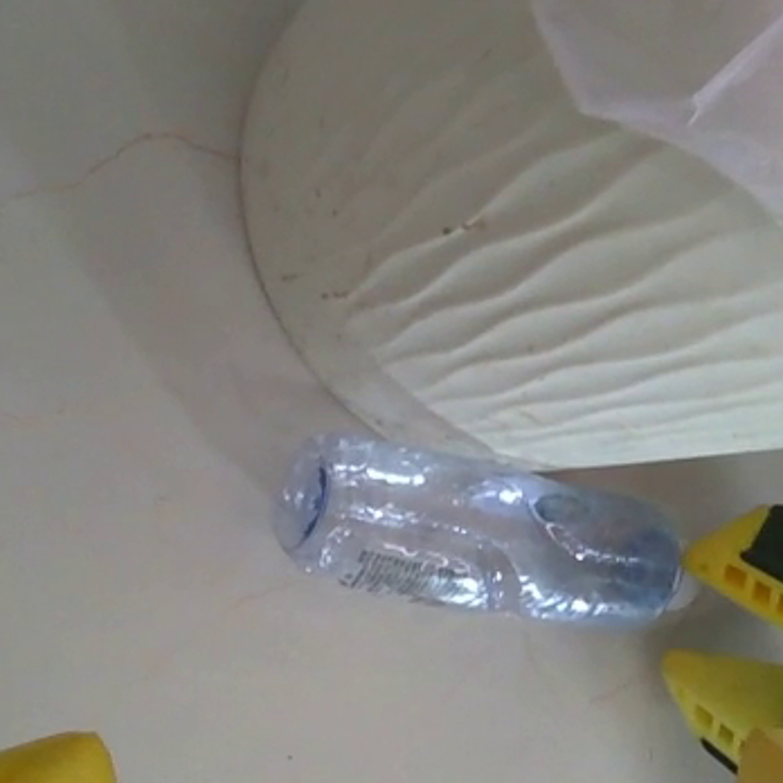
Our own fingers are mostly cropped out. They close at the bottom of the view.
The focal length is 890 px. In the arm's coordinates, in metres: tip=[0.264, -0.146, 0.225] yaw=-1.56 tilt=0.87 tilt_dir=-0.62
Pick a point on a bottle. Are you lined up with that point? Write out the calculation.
Bottle: at (478, 554)
Spot straight below the gripper: (22, 695)
Error right in the picture: about 0.135 m
Error up in the picture: about 0.045 m
Picture right, in the arm's axes = (cos(yaw), sin(yaw)) = (cos(-1.56), sin(-1.56)) = (0.011, -1.000)
Picture up, in the arm's axes = (-sin(yaw), cos(yaw)) = (1.000, 0.011)
Move = error right * picture right + error up * picture up = 0.135 * (0.011, -1.000) + 0.045 * (1.000, 0.011) = (0.046, -0.135) m
Target = tip + move = (0.264, -0.146) + (0.046, -0.135) = (0.310, -0.281) m
Length of the move = sqrt(0.046^2 + (-0.135)^2) = 0.143 m
Lined up (within 0.02 m)? 0.143 >= 0.02, so no
